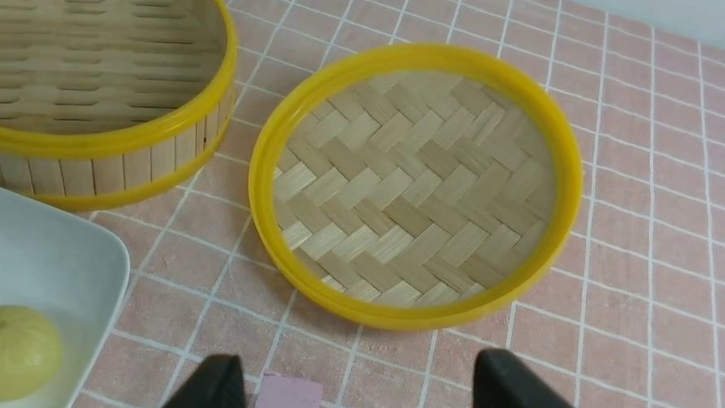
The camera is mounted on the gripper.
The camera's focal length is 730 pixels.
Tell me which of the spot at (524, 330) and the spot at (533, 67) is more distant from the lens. The spot at (533, 67).
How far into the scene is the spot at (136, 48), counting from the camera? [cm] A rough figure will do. 56 centimetres.
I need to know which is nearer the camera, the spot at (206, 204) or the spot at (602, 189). The spot at (206, 204).
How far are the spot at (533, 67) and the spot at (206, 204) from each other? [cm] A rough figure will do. 34 centimetres.
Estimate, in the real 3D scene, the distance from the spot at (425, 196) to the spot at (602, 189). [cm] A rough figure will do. 17 centimetres.
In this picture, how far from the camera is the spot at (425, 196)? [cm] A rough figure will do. 53 centimetres.
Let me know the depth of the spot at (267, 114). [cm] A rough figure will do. 58 centimetres.
